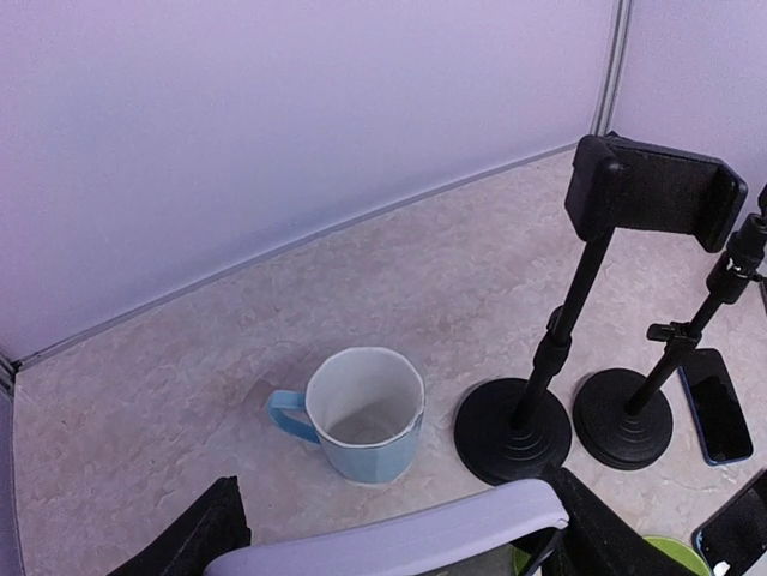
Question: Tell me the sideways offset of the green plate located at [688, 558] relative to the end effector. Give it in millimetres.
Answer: My estimate is 264mm right.

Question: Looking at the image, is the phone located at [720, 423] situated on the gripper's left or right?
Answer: Right.

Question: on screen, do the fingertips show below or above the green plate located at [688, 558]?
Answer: In the picture, the fingertips are above the green plate located at [688, 558].

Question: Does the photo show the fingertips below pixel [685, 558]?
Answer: No.

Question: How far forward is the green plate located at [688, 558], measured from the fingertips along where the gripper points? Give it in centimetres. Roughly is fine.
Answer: The green plate located at [688, 558] is 6cm ahead.

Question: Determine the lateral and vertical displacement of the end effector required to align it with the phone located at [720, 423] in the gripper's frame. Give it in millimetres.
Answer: Move 364mm right and 194mm down.

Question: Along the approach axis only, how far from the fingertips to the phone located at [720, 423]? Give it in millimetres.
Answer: Around 179mm forward.

